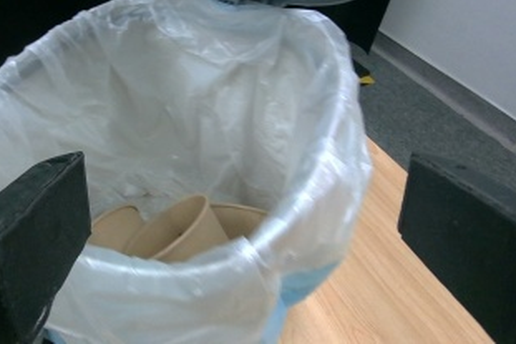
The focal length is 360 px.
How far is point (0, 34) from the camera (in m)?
1.182
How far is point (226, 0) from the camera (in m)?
0.254
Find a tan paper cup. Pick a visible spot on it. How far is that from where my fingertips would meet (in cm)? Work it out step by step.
Where the fingertips would meet: pixel (241, 165), depth ~ 11.2 cm
Tan paper cup: pixel (120, 223), depth ~ 30.8 cm
Forward = object depth - fingertip depth = 30.8 - 11.2 = 19.6 cm
Right of the fingertips ~ -8.8 cm
Down from the fingertips ~ 6.1 cm
Total distance = sqrt(forward**2 + right**2 + down**2) = sqrt(19.6**2 + (-8.8)**2 + 6.1**2) = 22.3 cm
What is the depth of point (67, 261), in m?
0.082
